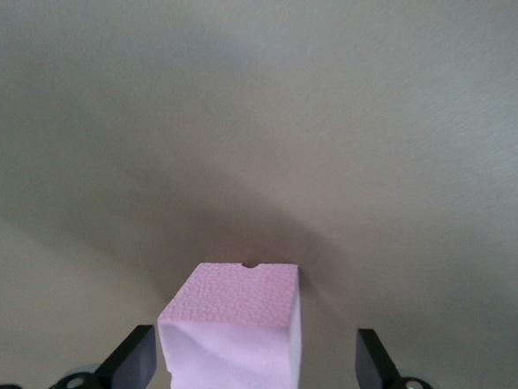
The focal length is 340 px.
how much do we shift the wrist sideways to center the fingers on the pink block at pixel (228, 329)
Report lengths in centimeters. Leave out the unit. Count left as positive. 1.0
